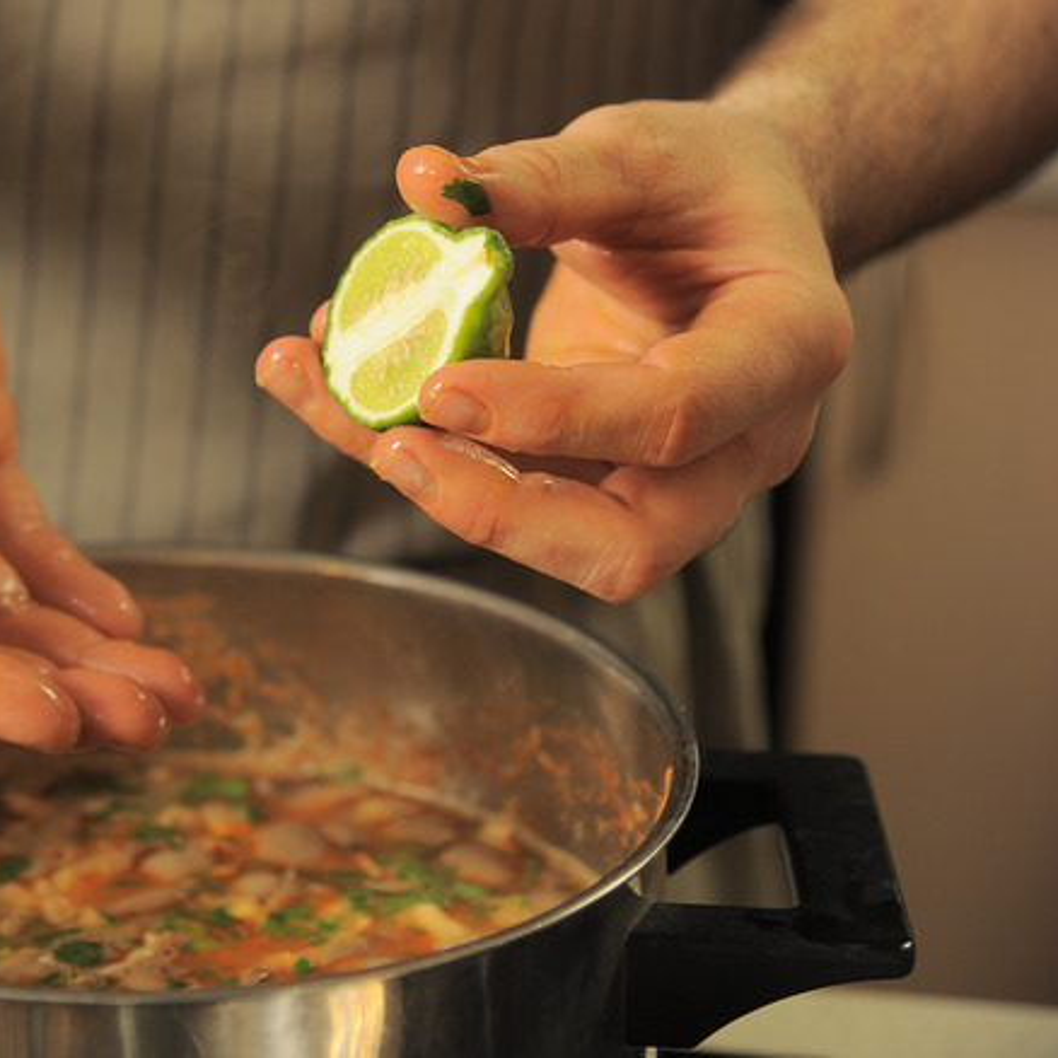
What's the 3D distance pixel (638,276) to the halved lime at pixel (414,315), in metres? Around 0.069 m.
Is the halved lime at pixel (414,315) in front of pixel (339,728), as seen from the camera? yes
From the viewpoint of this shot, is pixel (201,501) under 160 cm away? yes
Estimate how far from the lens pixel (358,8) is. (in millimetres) Pixel (358,8) sits about 825 mm away.
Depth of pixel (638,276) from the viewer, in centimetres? It's 65.2 cm away.
